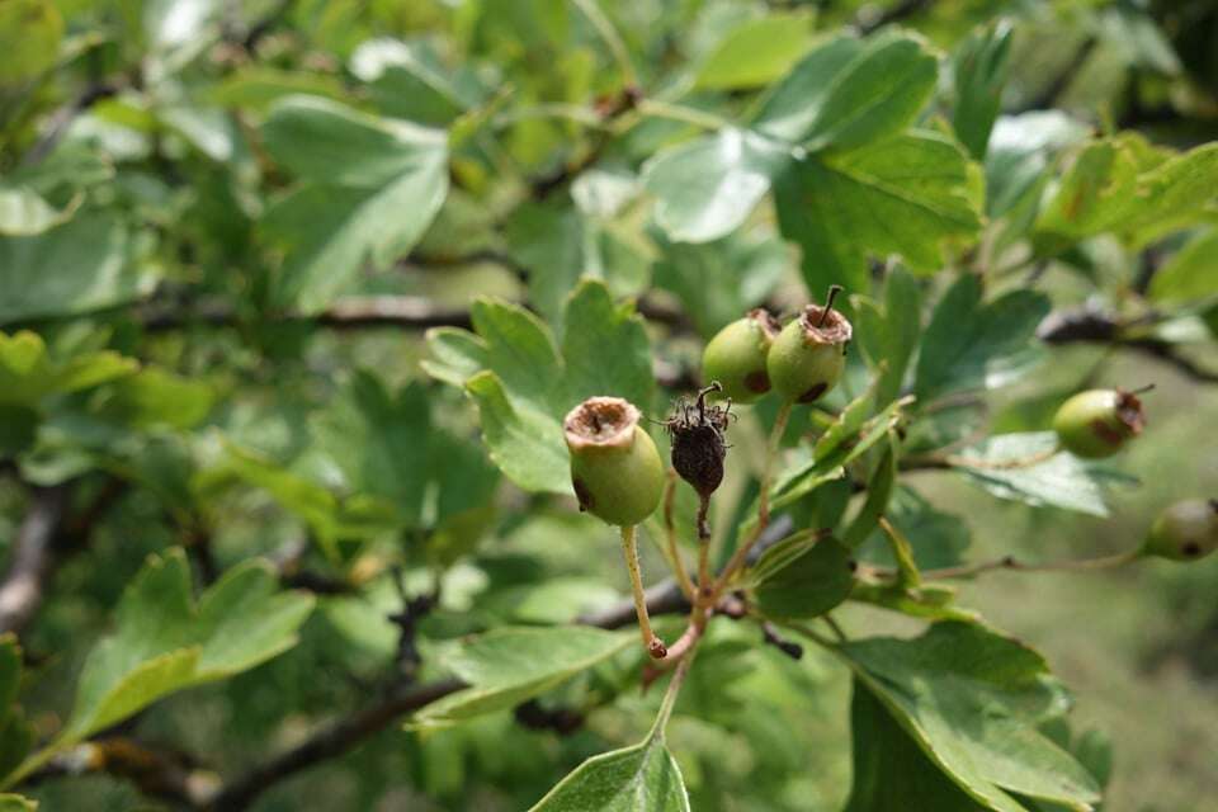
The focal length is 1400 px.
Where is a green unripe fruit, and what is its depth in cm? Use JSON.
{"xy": [613, 461], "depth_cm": 10.7}
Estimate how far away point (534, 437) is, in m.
0.13
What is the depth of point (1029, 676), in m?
0.12
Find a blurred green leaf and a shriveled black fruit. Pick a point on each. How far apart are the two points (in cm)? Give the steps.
Blurred green leaf: at (179, 640), depth ≈ 15.2 cm
Shriveled black fruit: at (699, 445), depth ≈ 11.1 cm
Offset in the image plane ≈ 5.8 cm
Depth offset = 15.2 - 11.1 = 4.1 cm
Total distance = √(offset in the image plane² + depth offset²) = √(5.8² + 4.1²) = 7.1 cm
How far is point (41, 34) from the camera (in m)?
0.16
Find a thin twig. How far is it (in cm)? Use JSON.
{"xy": [1032, 567], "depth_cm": 13.5}
